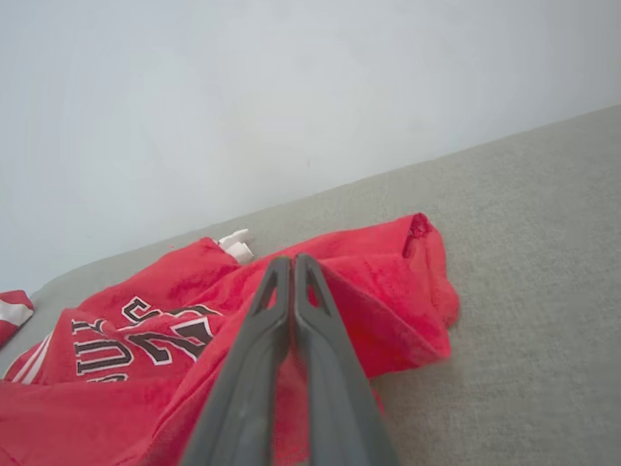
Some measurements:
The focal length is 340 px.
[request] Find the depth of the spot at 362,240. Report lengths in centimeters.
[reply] 27 cm
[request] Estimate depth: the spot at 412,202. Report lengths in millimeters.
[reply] 325 mm
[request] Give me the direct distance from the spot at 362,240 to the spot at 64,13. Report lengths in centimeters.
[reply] 64 cm
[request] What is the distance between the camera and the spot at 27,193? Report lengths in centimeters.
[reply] 75 cm
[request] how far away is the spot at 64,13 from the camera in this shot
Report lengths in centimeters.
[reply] 55 cm
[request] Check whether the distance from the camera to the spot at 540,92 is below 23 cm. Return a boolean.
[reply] false
